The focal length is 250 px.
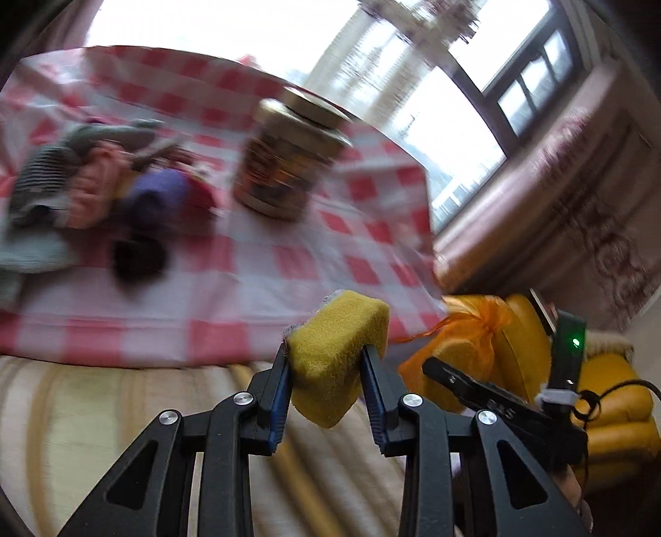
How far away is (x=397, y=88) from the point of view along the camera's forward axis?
0.57 metres

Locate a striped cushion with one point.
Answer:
(83, 413)

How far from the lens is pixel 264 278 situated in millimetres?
269

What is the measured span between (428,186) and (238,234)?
398mm

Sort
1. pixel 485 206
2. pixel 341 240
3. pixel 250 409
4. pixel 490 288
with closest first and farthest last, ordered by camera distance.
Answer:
pixel 250 409
pixel 341 240
pixel 485 206
pixel 490 288

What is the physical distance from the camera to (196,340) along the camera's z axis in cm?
18.5

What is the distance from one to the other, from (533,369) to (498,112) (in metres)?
1.19

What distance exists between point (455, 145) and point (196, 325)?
141.2 centimetres

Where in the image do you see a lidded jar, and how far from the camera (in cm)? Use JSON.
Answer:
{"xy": [285, 161], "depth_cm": 28.5}

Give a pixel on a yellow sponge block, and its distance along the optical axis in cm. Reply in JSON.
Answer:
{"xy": [337, 355], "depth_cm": 10.2}

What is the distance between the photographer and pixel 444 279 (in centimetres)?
125.7

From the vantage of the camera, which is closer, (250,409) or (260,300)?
(250,409)

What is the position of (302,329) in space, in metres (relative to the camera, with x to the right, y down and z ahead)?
(-0.010, 0.020, 0.113)

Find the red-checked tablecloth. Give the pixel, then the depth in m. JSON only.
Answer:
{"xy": [289, 256], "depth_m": 0.315}

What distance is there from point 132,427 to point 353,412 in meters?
0.17

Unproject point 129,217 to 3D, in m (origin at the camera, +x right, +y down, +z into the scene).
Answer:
(-0.173, -0.060, 0.170)

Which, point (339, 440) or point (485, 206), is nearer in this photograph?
point (339, 440)

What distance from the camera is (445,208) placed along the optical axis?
1.48 meters

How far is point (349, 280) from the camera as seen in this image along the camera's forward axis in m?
0.35

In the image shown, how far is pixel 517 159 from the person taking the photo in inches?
42.18

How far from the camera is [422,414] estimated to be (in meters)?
0.07
